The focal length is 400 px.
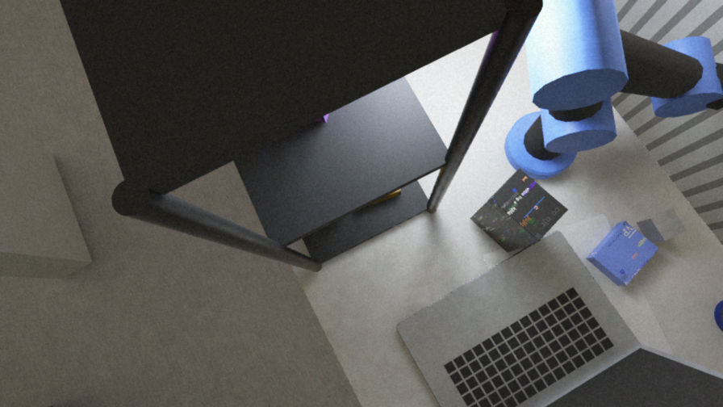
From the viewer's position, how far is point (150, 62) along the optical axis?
0.24m

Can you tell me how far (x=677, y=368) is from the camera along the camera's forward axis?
57.0 centimetres

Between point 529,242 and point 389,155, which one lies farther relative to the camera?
point 529,242

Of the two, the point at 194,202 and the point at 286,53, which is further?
the point at 194,202

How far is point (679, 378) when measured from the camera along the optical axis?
550mm

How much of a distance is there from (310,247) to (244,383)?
40.82 inches

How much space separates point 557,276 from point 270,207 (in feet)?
1.69

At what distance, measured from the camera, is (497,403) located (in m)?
0.67

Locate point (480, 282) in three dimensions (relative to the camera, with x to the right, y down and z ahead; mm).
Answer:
(211, 139, 711)

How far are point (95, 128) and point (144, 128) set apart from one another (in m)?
1.93

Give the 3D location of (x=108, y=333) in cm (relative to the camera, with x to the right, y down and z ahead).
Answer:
(-100.7, 51.9, 159.9)

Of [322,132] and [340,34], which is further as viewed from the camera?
[322,132]

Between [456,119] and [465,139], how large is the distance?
1.383 feet

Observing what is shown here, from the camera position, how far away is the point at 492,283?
0.71 meters

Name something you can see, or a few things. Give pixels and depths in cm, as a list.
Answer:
- laptop (545, 342): 68.0 cm
- box (622, 253): 68.9 cm
- cube (662, 226): 68.1 cm

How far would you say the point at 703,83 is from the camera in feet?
2.13

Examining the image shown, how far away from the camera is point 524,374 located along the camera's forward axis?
67.2cm

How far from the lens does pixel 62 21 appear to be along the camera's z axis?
1952mm
